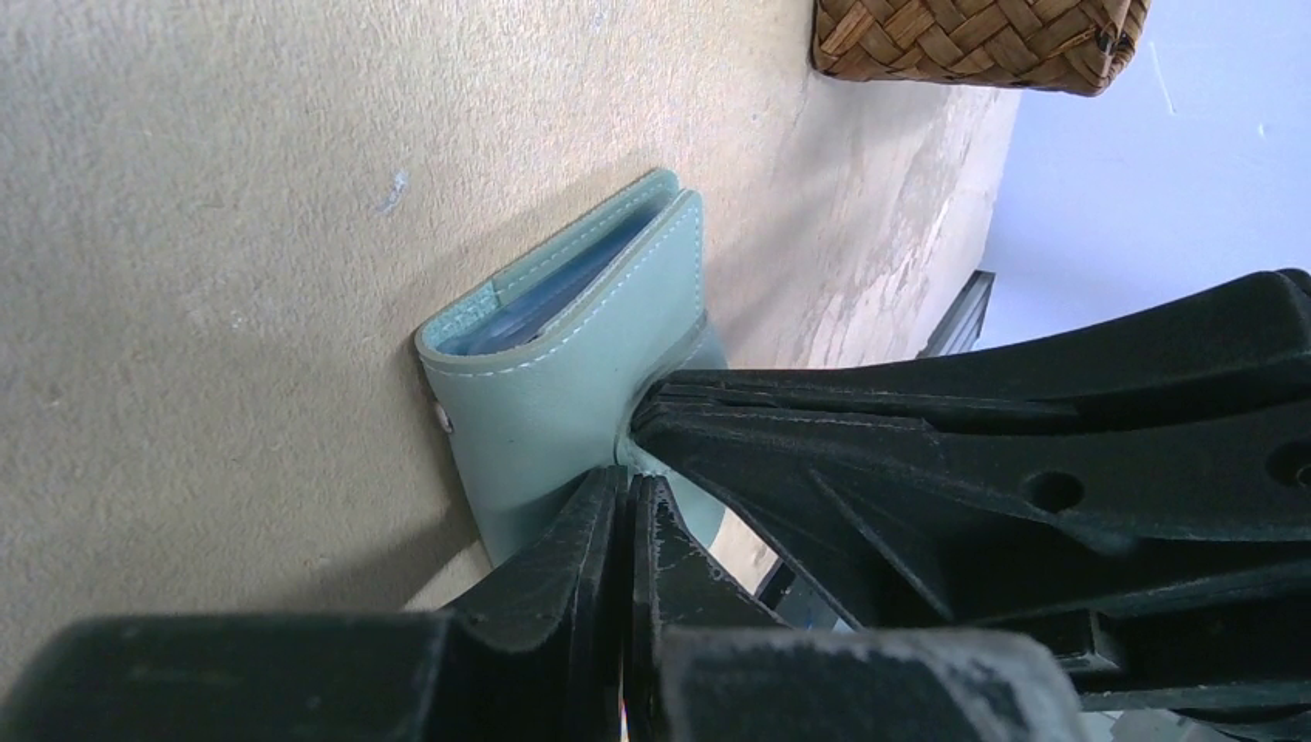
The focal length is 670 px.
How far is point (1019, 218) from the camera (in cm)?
64.1
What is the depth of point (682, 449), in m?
0.152
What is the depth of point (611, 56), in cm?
13.2
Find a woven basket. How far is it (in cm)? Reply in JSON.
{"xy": [1048, 45], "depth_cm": 17.1}
